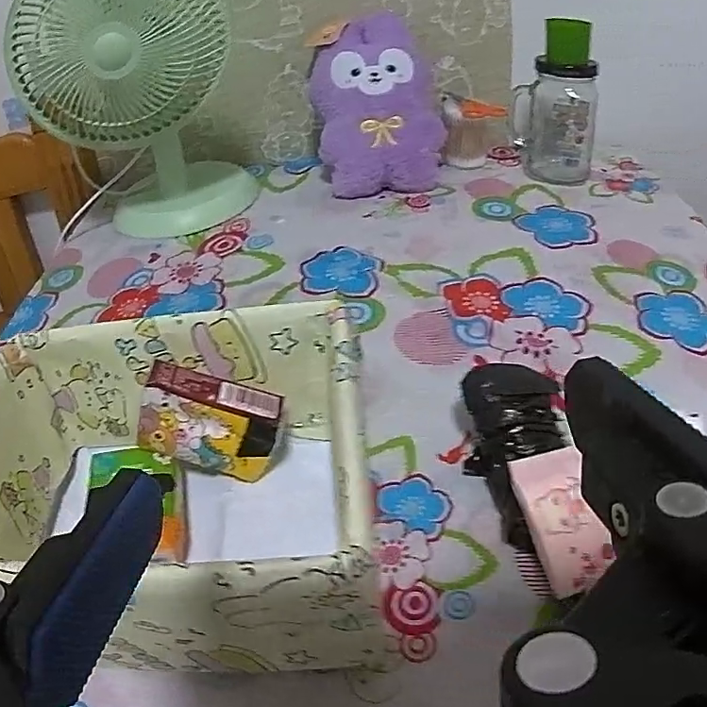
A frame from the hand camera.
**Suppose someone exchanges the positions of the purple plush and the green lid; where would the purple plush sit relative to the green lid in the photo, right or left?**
Right

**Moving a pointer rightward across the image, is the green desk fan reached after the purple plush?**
No

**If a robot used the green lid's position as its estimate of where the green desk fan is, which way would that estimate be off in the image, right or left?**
Right

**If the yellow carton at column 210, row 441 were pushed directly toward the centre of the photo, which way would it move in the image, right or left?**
Right

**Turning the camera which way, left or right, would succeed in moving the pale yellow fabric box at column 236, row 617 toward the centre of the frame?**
Left

